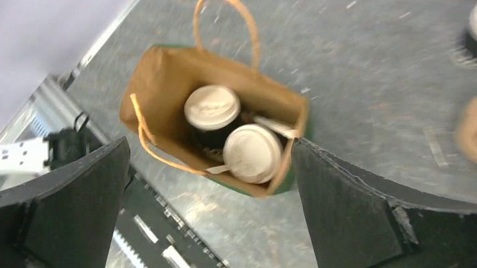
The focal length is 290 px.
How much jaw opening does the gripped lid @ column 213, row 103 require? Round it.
About 9 centimeters, judging by the image.

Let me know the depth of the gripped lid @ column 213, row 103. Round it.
48 centimeters from the camera.

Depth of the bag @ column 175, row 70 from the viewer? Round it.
Maybe 44 centimeters.

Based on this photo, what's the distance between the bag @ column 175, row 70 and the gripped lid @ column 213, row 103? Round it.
Around 9 centimeters.

